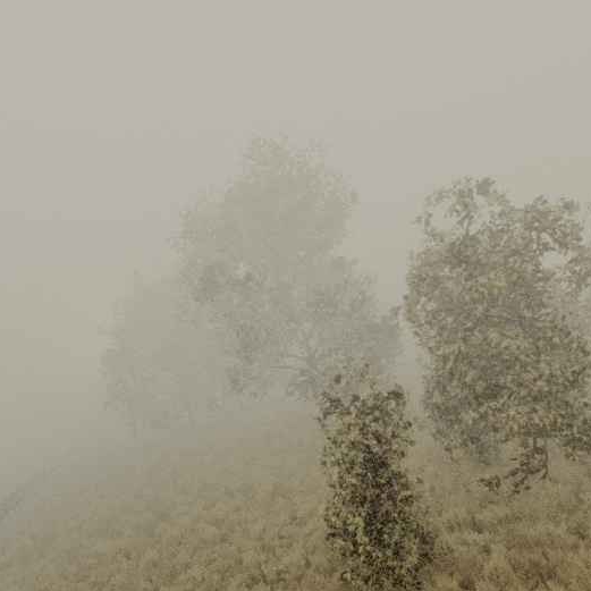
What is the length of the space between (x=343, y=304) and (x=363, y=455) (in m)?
12.9

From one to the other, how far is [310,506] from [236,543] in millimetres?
2376

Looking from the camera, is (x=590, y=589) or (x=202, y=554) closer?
(x=590, y=589)

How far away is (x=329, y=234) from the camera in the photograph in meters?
22.9

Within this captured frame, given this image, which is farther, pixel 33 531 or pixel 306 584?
pixel 33 531

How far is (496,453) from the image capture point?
10.8 m

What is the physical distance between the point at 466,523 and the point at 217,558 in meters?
6.19

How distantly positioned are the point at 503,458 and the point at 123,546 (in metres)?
12.6

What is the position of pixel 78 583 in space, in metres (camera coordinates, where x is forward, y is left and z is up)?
(10.70, 6.53, -8.63)

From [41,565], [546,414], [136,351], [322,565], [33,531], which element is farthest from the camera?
[136,351]

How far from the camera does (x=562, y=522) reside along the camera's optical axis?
25.4 feet

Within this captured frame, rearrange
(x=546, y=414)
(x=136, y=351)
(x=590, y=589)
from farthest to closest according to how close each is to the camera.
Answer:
(x=136, y=351) → (x=546, y=414) → (x=590, y=589)

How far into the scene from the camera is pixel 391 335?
2048 centimetres

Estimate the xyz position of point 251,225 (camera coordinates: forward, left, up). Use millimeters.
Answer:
(20907, 2669, 4104)

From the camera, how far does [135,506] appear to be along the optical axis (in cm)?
1649

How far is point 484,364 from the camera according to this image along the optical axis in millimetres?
9181

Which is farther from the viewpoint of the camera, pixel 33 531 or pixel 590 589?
pixel 33 531

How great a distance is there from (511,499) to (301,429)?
14495 mm

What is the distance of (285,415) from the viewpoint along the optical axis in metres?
28.8

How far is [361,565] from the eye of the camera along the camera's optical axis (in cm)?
613

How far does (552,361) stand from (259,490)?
10.6 metres

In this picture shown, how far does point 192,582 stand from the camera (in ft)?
29.9
